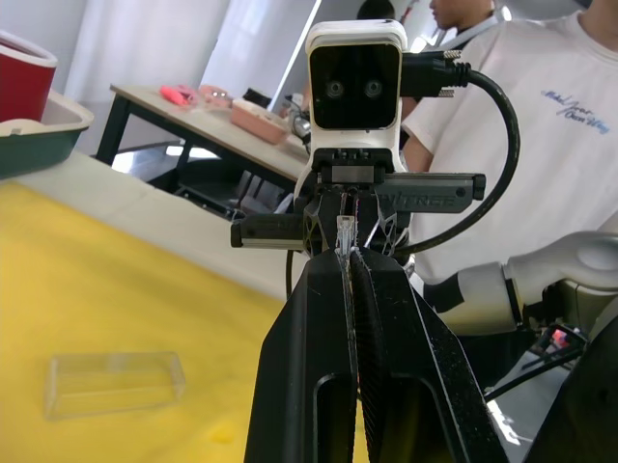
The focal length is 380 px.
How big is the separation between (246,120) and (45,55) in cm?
81.3

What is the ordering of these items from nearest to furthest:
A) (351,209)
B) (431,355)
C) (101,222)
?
(431,355) → (351,209) → (101,222)

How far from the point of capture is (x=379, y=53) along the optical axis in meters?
0.16

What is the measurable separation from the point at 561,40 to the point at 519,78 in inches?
4.42

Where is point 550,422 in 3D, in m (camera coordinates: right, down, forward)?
(0.186, 0.149, 0.284)

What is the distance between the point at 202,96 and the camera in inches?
55.65

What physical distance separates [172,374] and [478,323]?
273 mm

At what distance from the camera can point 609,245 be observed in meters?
0.29

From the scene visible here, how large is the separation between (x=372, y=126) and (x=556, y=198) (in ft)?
2.37

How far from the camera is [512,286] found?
0.33 m

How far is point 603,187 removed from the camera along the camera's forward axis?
71.3cm

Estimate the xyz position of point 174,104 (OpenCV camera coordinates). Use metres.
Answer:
(-0.409, -0.379, 1.161)

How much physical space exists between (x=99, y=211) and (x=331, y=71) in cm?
44.3

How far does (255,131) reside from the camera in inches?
50.10

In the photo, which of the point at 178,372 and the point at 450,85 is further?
the point at 178,372

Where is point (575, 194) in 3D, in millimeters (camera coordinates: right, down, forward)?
(521, -65, 726)

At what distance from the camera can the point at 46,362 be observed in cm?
27.6

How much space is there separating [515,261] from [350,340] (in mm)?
331

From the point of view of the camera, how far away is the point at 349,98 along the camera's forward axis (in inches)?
6.68

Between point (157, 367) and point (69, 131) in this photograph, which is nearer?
point (157, 367)

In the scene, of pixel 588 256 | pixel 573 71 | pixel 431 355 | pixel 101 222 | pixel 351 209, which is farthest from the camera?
pixel 573 71

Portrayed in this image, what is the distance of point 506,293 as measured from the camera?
0.33m

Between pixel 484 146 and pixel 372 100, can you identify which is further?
pixel 484 146
